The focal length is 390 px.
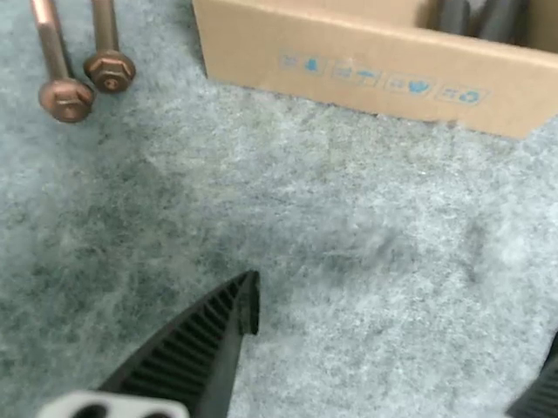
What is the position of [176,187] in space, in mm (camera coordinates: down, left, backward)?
(-9, 48, -167)

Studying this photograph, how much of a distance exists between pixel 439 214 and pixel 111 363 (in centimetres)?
14.6

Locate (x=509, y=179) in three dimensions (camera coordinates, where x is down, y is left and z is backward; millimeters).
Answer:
(-14, -102, -183)

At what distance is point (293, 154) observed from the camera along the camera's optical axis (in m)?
0.176

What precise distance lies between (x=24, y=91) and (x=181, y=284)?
0.112m

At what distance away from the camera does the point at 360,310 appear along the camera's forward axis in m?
0.160

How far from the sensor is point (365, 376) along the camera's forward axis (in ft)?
0.503

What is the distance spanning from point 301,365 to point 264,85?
0.120m

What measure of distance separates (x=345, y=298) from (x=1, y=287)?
5.26 inches

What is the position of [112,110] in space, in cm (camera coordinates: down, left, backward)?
(-4.4, 7.8, -17.5)

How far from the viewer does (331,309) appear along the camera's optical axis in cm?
15.9

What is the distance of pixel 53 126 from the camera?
0.558ft

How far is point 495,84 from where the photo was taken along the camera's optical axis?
155 mm

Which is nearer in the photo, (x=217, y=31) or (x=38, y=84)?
(x=217, y=31)

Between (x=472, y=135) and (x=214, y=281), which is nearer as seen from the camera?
(x=214, y=281)

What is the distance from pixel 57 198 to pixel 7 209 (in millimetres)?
20

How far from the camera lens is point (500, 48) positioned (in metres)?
0.142

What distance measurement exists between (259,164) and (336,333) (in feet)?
0.258

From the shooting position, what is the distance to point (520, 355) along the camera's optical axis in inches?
6.33

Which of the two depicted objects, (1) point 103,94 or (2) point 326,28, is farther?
(1) point 103,94

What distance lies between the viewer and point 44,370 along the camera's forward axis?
143 mm
